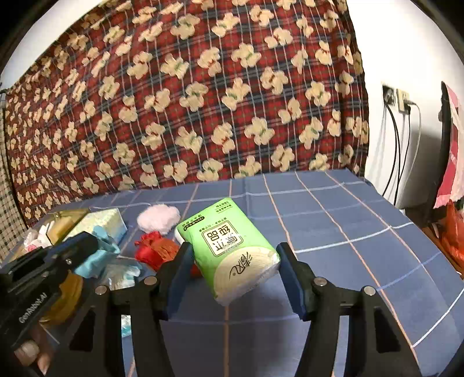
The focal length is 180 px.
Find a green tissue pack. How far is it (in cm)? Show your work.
Location: (232, 246)
Edge pixels: (198, 267), (258, 230)
Size in the image = √((258 − 198)² + (267 − 230)²) = 70 px
Real size ≈ 4.8 cm
Distance = focal length × real size ÷ size in the image = 180 × 4.8 ÷ 70 = 12.3 cm
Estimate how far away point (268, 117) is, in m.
0.415
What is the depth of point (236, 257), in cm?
10.7
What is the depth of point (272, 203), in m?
0.347
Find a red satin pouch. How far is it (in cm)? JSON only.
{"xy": [157, 251], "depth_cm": 19.1}
